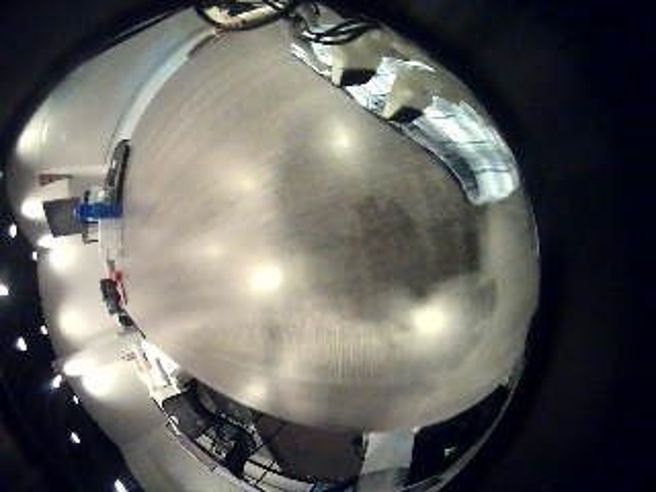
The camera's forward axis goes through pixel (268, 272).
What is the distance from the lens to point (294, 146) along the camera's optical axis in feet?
0.375

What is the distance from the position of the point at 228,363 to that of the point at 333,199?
25.4 centimetres

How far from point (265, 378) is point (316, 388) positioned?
0.228 ft

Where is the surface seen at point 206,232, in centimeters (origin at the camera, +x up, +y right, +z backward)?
(5.3, -8.0, -19.0)

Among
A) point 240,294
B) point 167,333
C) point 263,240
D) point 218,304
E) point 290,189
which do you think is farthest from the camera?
point 167,333

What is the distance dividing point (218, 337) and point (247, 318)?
76 millimetres

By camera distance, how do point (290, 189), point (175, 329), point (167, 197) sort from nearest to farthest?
point (290, 189) → point (167, 197) → point (175, 329)

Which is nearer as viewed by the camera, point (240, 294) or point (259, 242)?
point (259, 242)

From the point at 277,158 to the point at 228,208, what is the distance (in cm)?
7.5

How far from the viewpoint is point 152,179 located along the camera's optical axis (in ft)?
0.917

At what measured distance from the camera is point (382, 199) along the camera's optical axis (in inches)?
3.52

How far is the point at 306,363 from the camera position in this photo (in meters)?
0.145

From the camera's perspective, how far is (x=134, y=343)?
2447mm

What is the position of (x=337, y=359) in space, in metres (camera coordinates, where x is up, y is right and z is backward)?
(-0.083, 0.067, -0.127)

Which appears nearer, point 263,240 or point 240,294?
point 263,240

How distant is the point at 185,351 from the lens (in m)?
0.297

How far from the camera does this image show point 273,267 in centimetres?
14.7

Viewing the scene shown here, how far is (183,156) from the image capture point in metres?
0.202

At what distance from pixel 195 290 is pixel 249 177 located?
0.577 feet

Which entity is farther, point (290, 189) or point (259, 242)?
point (259, 242)

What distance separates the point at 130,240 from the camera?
437mm

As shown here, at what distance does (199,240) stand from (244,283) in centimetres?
9.4

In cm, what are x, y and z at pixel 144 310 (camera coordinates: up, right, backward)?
(-13.2, -42.7, -43.7)
